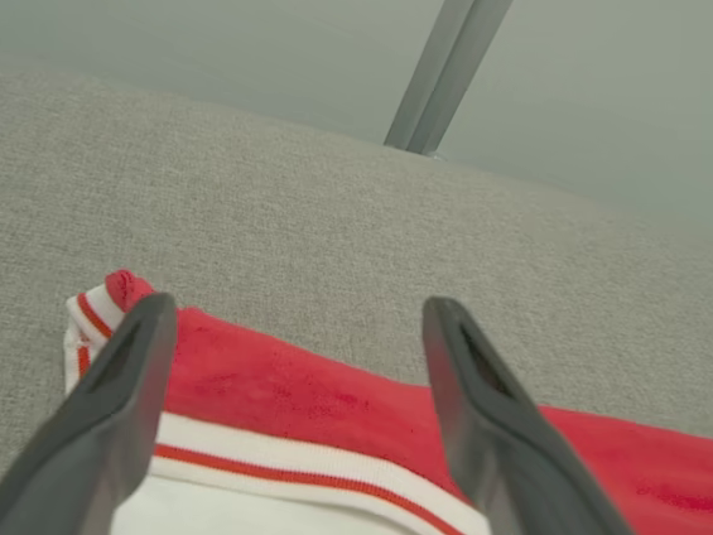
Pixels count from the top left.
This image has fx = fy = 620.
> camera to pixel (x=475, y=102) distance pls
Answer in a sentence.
The camera is 759 mm from pixel (x=475, y=102).
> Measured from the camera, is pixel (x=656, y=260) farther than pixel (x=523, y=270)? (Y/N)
Y.
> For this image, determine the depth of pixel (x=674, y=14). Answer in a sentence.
The camera is 726 mm from pixel (x=674, y=14).
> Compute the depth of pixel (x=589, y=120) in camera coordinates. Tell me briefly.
About 794 mm.
